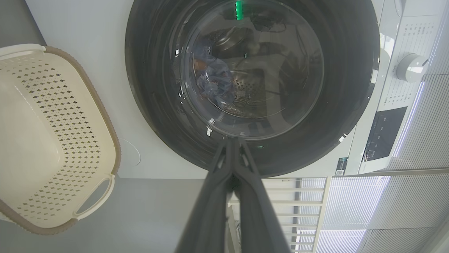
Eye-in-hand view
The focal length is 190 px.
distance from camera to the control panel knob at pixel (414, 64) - 35.7 centimetres
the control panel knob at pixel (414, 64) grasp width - 5.5 centimetres
